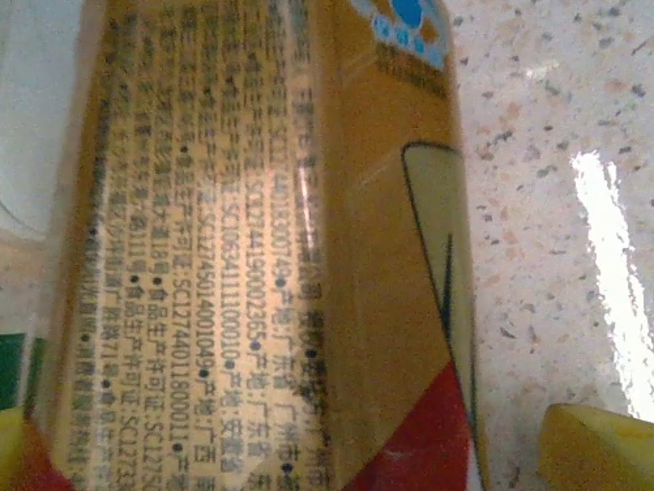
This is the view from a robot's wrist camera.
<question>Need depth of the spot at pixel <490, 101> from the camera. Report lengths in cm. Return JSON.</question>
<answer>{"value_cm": 11.6}</answer>
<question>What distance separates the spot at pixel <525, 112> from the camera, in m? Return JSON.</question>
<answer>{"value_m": 0.114}</answer>
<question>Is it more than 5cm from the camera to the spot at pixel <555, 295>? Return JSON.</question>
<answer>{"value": true}</answer>
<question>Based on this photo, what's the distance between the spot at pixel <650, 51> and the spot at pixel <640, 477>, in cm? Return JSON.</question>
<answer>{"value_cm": 9.0}</answer>
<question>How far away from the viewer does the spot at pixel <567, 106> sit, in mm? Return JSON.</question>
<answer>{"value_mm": 113}</answer>
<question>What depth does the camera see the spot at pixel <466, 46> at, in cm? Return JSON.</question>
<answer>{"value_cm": 11.9}</answer>
